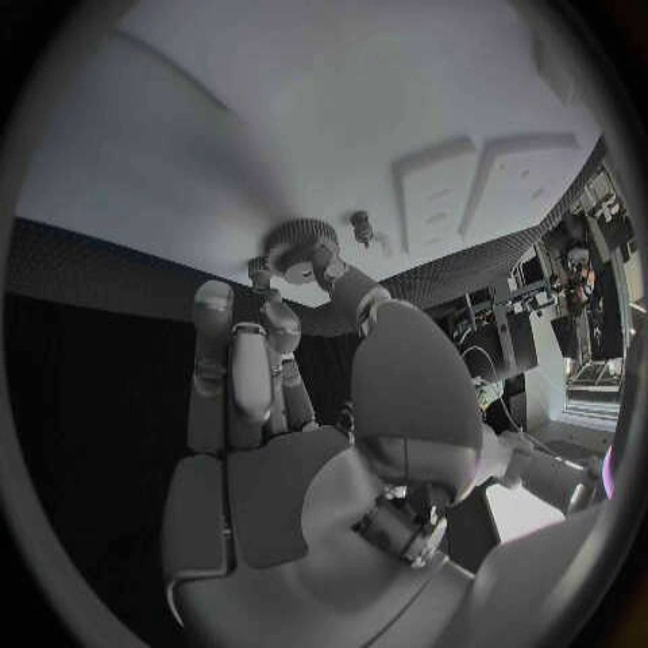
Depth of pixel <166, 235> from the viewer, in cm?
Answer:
About 9.4 centimeters.
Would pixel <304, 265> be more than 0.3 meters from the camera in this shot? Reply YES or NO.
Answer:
NO.
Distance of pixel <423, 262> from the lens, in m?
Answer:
That's 0.222 meters.
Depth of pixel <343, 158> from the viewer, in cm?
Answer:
About 8.1 centimeters from the camera.
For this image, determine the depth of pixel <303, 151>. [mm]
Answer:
74 millimeters from the camera.
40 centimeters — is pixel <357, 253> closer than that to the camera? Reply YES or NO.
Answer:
YES.
